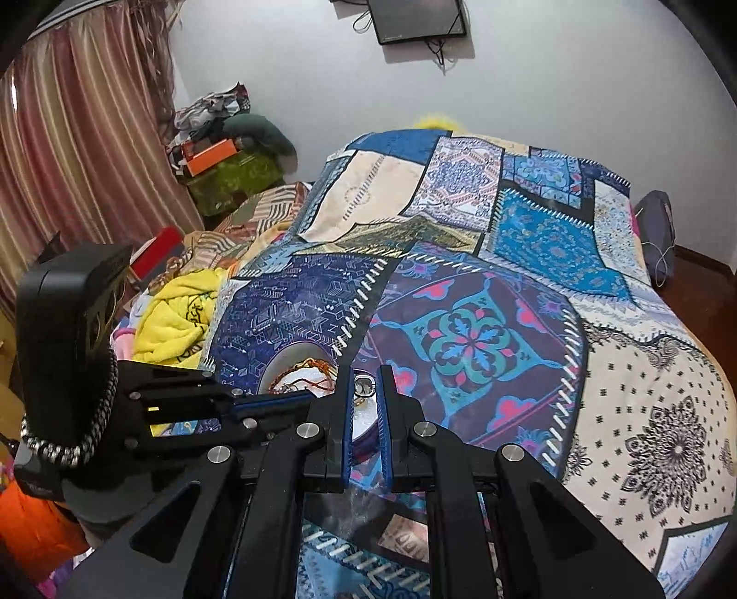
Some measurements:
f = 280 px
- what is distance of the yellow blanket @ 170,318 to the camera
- 462 millimeters
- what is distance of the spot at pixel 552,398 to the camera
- 175 millimeters
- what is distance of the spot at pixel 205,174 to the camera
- 1315 millimeters
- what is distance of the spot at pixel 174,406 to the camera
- 124 millimeters
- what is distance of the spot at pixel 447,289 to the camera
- 257 millimeters
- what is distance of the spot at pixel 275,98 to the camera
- 1312 millimeters
